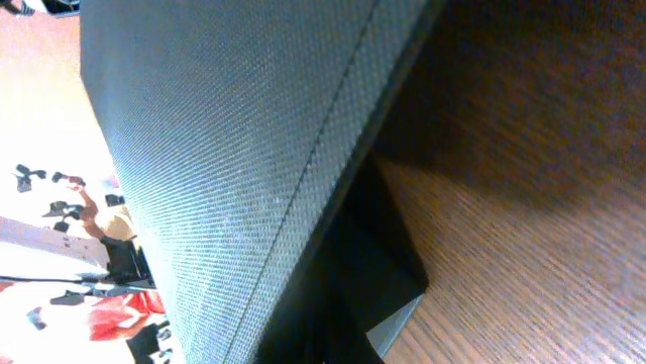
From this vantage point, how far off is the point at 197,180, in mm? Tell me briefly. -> The point at 197,180 is at a depth of 93 millimetres.
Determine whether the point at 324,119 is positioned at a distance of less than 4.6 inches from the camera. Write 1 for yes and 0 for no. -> 1
